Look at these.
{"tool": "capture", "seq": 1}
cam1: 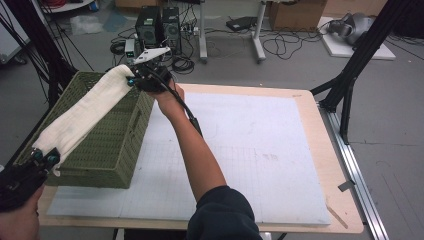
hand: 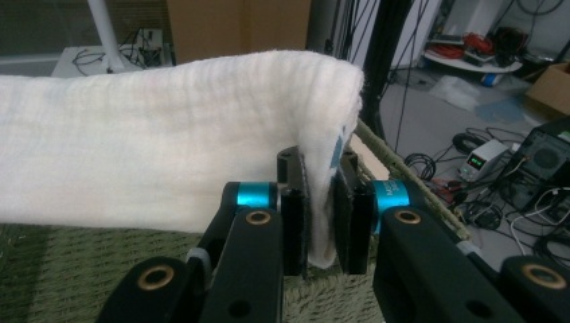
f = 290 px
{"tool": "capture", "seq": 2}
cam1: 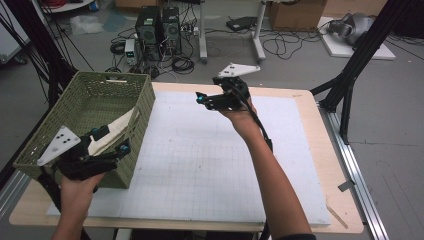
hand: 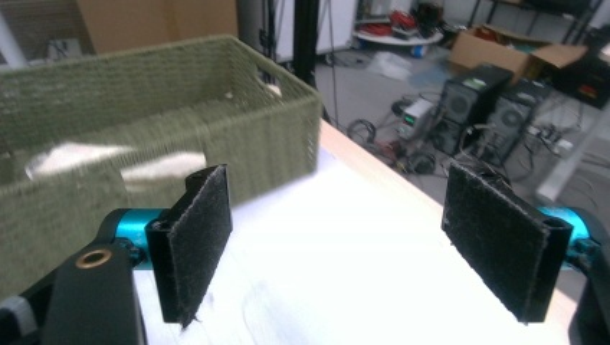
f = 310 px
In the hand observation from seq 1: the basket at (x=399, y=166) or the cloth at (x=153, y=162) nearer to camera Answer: cloth
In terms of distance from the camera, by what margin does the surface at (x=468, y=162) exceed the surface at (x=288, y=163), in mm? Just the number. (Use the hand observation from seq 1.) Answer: 1287
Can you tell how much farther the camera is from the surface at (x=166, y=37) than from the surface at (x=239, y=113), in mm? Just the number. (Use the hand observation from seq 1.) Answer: 1985
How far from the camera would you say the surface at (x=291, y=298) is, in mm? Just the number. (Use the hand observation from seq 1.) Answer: 176
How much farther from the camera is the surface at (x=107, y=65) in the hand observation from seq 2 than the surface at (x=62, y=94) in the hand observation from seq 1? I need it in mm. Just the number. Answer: 281
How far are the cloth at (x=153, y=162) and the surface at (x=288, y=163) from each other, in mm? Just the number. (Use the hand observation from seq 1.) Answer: 97
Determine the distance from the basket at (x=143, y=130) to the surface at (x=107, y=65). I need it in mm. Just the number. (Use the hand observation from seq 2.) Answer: 103
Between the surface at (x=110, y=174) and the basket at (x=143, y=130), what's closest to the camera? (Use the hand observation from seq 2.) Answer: surface at (x=110, y=174)
